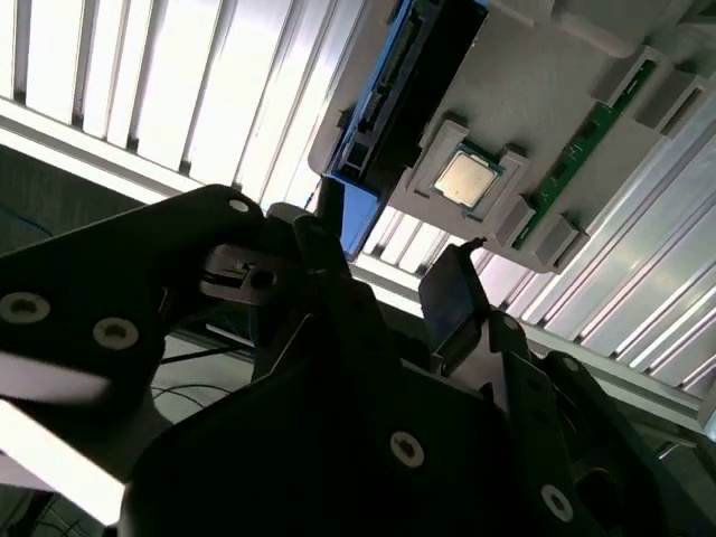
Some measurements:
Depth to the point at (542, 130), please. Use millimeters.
289
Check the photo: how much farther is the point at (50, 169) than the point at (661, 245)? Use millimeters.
894
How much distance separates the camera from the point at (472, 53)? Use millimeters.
267
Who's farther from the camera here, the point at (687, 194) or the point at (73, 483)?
point at (687, 194)
